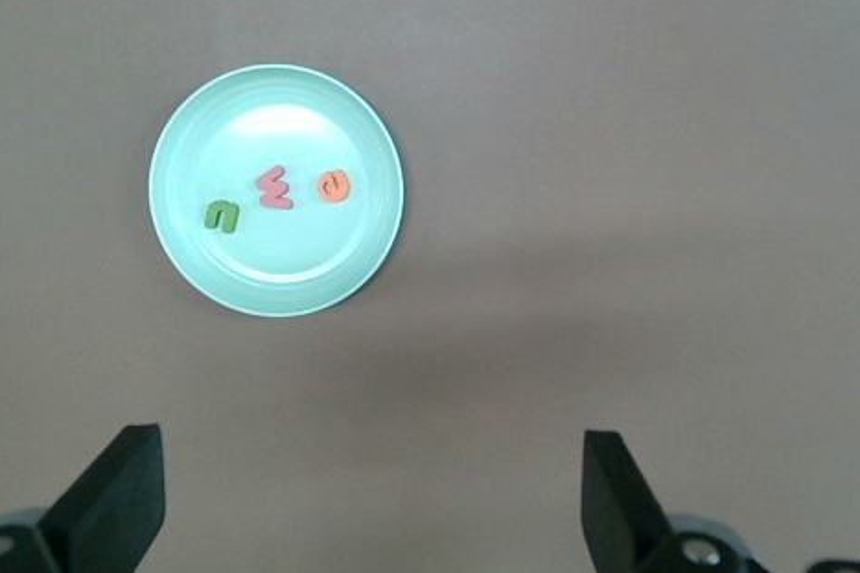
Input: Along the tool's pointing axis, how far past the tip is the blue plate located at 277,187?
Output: 41.6 centimeters.
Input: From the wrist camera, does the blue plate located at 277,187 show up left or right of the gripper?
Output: Left.
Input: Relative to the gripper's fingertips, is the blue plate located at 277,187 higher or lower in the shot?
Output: Higher.
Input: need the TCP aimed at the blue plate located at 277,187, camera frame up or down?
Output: Up.
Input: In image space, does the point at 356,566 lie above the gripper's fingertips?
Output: No.
